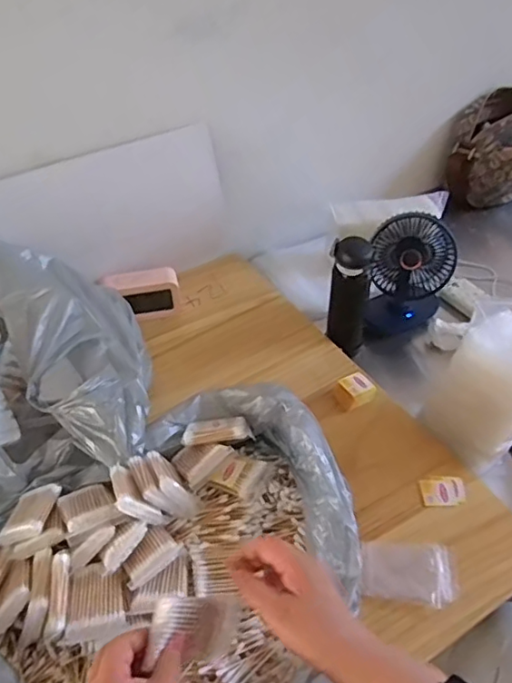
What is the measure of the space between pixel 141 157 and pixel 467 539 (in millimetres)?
834

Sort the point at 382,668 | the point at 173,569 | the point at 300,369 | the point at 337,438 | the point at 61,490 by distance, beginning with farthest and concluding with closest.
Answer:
the point at 300,369 > the point at 337,438 > the point at 61,490 > the point at 173,569 > the point at 382,668

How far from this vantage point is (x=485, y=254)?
56.46 inches

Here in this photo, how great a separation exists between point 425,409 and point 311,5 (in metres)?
0.682

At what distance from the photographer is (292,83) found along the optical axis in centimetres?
103.2

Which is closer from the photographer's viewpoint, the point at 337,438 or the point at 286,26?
the point at 337,438

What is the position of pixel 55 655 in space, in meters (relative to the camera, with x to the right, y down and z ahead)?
(-0.201, 0.315, 0.557)

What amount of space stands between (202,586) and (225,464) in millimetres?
148

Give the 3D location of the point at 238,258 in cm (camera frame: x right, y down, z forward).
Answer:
(-3.6, -16.8, 116.7)

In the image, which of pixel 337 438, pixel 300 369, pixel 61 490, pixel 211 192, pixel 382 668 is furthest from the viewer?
pixel 211 192

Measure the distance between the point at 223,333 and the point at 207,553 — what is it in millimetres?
464

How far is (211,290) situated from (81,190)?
32.3 cm

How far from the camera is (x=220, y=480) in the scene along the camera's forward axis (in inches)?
26.64

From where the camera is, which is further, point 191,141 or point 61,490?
point 191,141

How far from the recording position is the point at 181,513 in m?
0.642

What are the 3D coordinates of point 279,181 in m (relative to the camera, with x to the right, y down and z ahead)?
(0.044, -0.303, 1.098)

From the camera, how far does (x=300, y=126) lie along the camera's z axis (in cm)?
106.0

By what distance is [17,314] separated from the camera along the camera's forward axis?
2.448ft

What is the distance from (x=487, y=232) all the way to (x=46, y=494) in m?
1.199

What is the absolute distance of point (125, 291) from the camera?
0.963 metres

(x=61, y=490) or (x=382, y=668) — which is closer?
(x=382, y=668)

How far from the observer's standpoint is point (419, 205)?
1.162 meters

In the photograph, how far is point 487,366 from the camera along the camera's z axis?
2.429ft
